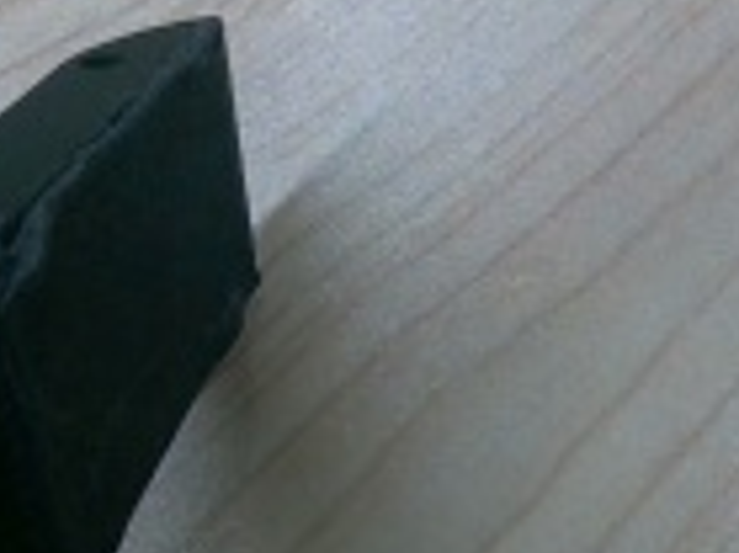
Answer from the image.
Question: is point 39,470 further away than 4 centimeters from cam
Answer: Yes.

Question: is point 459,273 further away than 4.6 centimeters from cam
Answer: Yes.

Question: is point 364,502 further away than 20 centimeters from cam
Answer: No.

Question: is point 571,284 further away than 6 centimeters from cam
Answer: Yes.

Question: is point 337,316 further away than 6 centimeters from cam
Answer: Yes.

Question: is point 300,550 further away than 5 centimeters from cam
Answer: Yes.

